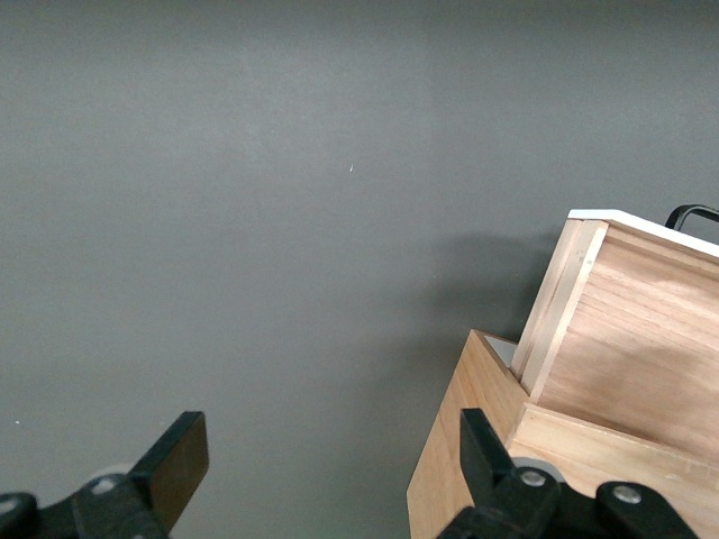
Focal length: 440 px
Question: What 3D move, in the hand's own frame, puts the fingertips on the black handle? No need to be exact.
Answer: right: 12 inches, then up: 4 inches, then forward: 9 inches

